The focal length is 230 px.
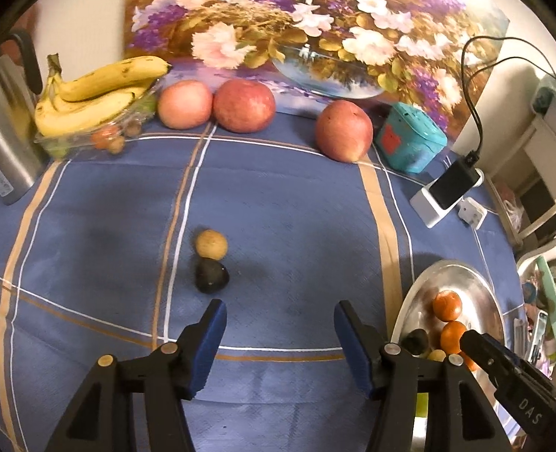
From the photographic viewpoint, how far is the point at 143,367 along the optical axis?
61mm

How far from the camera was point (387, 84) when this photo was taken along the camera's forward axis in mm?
270

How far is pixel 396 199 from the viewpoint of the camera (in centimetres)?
26.7

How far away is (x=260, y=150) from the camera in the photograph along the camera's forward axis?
0.259 metres

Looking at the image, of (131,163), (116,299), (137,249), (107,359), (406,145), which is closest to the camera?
(107,359)

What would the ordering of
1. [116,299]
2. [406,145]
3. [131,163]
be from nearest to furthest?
[116,299], [131,163], [406,145]

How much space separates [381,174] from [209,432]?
13.46 inches

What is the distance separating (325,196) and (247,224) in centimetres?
9.1

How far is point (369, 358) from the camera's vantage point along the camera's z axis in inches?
2.65

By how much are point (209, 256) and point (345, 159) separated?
0.198 metres

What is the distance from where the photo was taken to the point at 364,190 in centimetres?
25.8

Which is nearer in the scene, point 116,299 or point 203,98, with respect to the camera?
point 116,299

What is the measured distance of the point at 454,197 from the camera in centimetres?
22.2

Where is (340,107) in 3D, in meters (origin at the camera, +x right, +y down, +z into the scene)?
(0.075, -0.143, 0.240)

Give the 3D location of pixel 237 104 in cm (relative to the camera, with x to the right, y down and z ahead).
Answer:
(-4.7, -14.2, 23.6)

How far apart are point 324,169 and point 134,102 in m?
0.245

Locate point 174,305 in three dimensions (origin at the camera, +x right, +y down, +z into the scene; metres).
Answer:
(-0.082, 0.061, 0.159)

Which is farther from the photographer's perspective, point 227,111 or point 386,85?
point 386,85

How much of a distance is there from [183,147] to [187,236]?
118mm

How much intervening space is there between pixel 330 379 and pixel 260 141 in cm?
26.3

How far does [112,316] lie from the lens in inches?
5.53

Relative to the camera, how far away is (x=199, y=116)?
0.810ft
